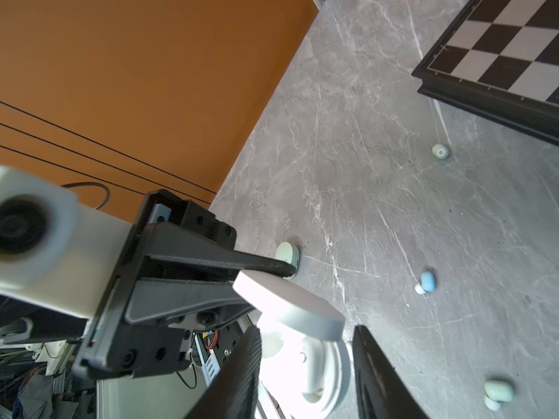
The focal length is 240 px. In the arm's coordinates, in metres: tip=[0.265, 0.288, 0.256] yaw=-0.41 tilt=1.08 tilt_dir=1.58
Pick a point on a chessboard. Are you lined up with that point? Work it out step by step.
Chessboard: pixel (538, 64)
Where the gripper would land if lowered vertically: (303, 336)
Error right in the image: about 0.168 m
Error up in the image: about 0.235 m
Image right, in the arm's axes = (cos(yaw), sin(yaw)) = (cos(-0.41), sin(-0.41)) = (0.917, -0.399)
Image up, in the arm's axes = (-sin(yaw), cos(yaw)) = (0.399, 0.917)
Move = error right * image right + error up * image up = 0.168 * (0.917, -0.399) + 0.235 * (0.399, 0.917) = (0.248, 0.148) m
New position = tip + move = (0.265, 0.288) + (0.248, 0.148) = (0.513, 0.436) m
Length of the move = sqrt(0.248^2 + 0.148^2) = 0.289 m
Lined up (within 0.02 m)? 0.289 >= 0.02, so no
